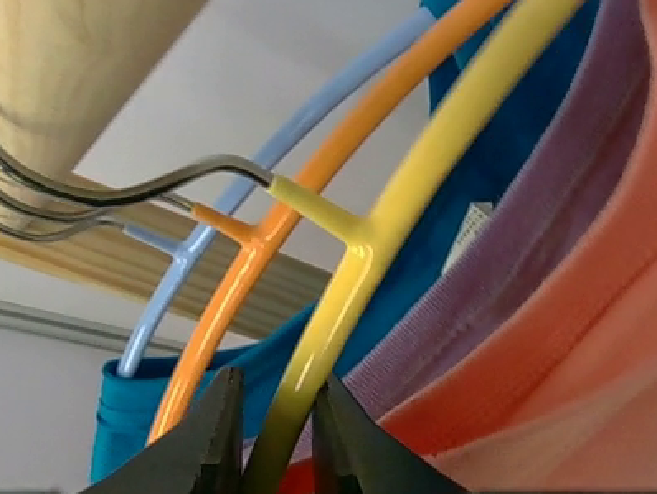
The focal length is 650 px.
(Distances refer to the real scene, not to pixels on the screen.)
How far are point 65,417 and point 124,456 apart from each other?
2.215 ft

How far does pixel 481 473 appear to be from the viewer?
0.154 m

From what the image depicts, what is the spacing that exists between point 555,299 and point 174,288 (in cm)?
14.8

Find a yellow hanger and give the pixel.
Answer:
(411, 179)

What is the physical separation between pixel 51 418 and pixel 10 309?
6.40 inches

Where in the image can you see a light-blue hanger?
(165, 296)

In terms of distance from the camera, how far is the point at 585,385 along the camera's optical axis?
157 millimetres

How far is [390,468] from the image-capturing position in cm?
8.7

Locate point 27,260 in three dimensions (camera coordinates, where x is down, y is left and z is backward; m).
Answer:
(0.006, 0.133, -0.277)

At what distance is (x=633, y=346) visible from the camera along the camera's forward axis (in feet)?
0.514

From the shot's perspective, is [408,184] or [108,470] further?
[108,470]

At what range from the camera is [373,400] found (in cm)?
19.3

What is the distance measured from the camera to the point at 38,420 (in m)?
0.847

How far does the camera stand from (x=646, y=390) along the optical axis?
15.3 centimetres

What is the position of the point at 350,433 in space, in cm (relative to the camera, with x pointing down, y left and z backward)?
(3.0, -0.3, -10.1)

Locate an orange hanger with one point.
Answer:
(248, 270)

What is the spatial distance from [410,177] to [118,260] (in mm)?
205

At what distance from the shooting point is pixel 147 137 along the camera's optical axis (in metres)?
0.552

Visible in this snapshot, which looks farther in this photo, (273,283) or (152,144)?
(152,144)

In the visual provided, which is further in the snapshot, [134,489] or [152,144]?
[152,144]
